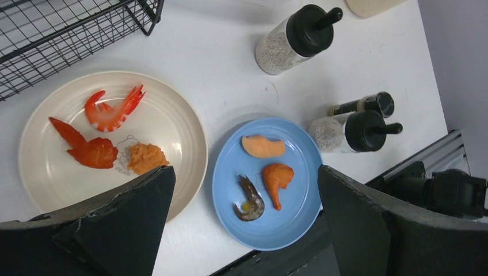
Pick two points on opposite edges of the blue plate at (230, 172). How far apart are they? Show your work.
True size: about 20.0 cm
Edges: (266, 118), (267, 250)
Apparent size = sqrt((267 - 266)^2 + (250 - 118)^2) = 132 px
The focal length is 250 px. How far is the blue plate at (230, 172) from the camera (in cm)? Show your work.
Distance = focal length * true size / apparent size = 250 * 20.0 / 132 = 37.9 cm
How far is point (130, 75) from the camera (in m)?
0.302
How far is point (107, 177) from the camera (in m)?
0.300
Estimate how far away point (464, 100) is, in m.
0.657
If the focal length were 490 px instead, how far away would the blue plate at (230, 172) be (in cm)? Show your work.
Distance = focal length * true size / apparent size = 490 * 20.0 / 132 = 74.2 cm
